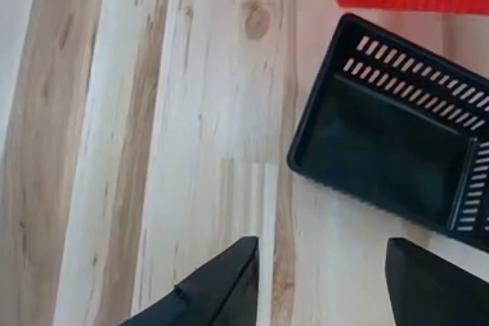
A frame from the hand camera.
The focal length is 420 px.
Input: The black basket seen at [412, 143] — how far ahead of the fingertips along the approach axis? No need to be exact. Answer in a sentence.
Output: The approach-axis offset between the TCP and the black basket seen at [412, 143] is 22cm.
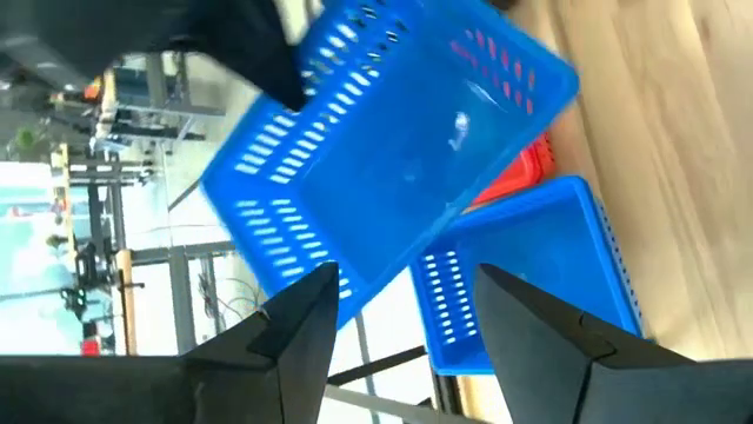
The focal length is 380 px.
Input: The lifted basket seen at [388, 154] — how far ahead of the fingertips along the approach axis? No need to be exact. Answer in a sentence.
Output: The approach-axis offset between the TCP and the lifted basket seen at [388, 154] is 12cm.
